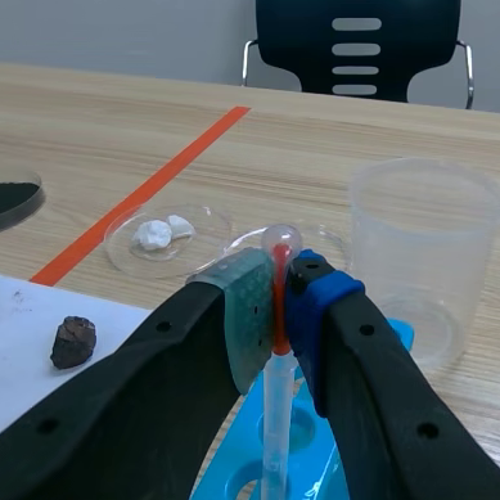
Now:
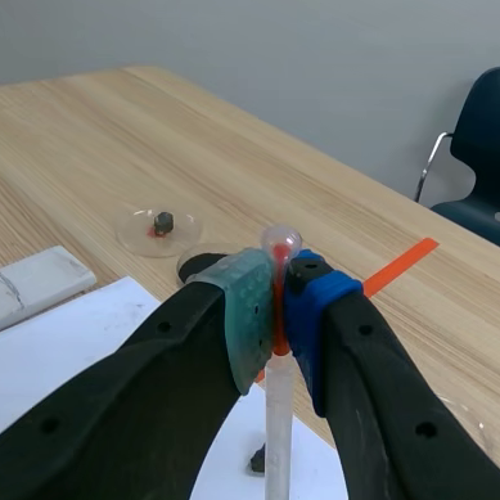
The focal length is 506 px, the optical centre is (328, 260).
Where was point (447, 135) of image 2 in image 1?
[253, 43]
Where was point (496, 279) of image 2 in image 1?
[319, 118]
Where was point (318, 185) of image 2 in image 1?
[101, 99]
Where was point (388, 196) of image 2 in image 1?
[185, 86]
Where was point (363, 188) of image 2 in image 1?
[154, 87]
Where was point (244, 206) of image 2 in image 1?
[11, 138]
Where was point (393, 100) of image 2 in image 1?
[186, 28]
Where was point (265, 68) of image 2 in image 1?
[29, 33]
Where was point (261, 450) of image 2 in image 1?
[61, 340]
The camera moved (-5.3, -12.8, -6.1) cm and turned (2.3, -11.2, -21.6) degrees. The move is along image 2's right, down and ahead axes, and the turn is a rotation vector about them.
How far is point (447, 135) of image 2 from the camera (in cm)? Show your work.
Match in image 1: (253, 43)
Lens distortion: small
With the camera's turn undone = (253, 43) rotated by (-2.3, 11.2, 21.6) degrees = (431, 71)
Disparity in y = 71 − 135 = -64 px
Pixels from centre = 71 − 260 = -189 px
Depth = (focal length × move down − pixels from centre × move ahead) / disparity = (506 × (-12.8) − (-189) × (-6.1)) / (-64) = (-6476.8 − 1152.9) / (-64) = -7629.7 / (-64) = 119.2 cm
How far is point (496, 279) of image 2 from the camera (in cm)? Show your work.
Match in image 1: (319, 118)
Lens distortion: small
With the camera's turn undone = (319, 118) rotated by (-2.3, 11.2, 21.6) degrees = (467, 161)
Disparity in y = 161 − 279 = -118 px
Pixels from centre = 161 − 260 = -99 px
Depth = (focal length × move down − pixels from centre × move ahead) / disparity = (506 × (-12.8) − (-99) × (-6.1)) / (-118) = (-6476.8 − 603.9) / (-118) = -7080.7 / (-118) = 60.0 cm
